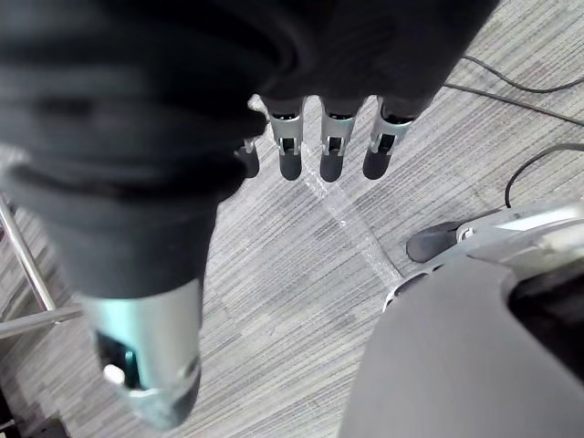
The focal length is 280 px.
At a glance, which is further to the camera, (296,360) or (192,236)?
(296,360)

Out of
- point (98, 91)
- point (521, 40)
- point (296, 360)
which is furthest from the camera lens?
point (296, 360)

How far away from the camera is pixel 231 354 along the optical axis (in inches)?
29.15

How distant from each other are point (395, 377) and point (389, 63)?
0.101m

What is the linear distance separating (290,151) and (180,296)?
11.6cm

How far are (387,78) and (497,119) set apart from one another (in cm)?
57.4

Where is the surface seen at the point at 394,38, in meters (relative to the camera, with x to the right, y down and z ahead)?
(0.026, -0.045, 0.065)

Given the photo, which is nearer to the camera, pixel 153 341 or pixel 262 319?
pixel 153 341

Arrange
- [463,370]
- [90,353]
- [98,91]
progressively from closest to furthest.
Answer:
[98,91], [463,370], [90,353]

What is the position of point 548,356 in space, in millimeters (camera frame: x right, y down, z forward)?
(70, 33, 72)

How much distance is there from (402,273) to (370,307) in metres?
0.101

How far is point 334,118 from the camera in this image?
0.130m

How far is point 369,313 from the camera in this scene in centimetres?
59.8

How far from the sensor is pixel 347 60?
70mm

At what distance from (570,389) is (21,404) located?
6.042ft

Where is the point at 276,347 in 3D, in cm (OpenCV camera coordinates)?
(-2.0, 29.1, 68.7)

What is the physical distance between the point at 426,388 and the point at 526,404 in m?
0.027

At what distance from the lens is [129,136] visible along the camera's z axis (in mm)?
46

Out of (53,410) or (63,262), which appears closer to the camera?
(63,262)

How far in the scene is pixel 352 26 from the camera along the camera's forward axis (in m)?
0.060

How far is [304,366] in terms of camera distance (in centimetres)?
65.9

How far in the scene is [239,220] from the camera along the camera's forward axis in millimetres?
706

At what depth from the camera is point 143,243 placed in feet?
0.181
